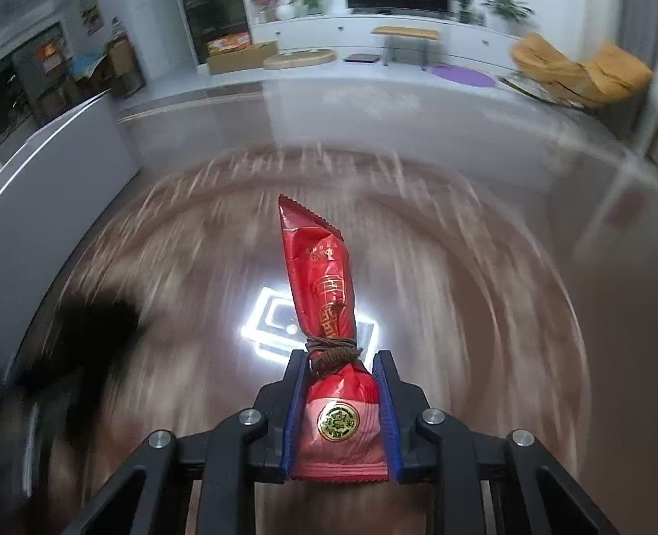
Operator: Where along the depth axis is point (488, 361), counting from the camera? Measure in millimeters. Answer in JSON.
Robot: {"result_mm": 113}
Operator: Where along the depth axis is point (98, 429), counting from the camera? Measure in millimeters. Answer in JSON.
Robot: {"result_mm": 107}
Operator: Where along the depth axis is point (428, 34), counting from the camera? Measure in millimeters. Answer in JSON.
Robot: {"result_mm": 1581}
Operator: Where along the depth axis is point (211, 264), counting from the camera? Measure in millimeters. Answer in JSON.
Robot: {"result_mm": 163}
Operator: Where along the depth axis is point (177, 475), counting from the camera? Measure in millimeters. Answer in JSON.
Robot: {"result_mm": 53}
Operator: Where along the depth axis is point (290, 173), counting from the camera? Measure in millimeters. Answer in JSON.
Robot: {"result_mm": 208}
